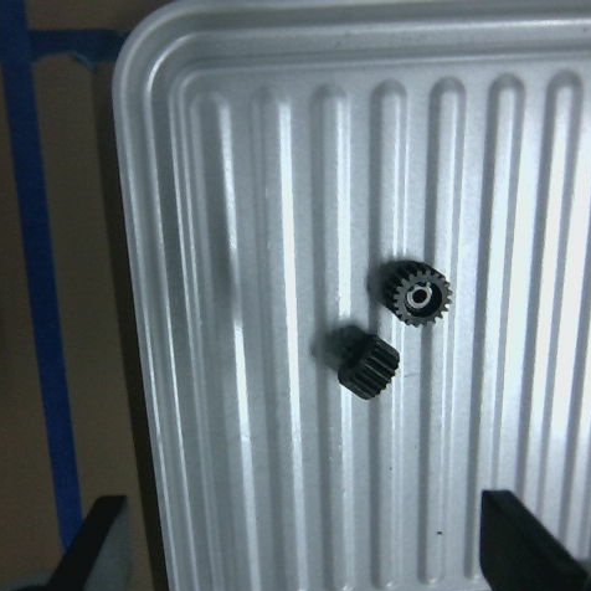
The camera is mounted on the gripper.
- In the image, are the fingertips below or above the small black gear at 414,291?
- below
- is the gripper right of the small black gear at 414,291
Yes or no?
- no
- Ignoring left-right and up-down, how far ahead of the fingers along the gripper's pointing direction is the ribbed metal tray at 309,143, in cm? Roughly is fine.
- 5cm
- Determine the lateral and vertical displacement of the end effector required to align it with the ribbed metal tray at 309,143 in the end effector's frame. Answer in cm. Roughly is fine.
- right by 1cm, then up by 11cm
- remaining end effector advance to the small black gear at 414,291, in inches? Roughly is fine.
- 2in
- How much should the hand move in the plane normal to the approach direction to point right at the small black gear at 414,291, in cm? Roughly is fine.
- right by 4cm, then up by 5cm
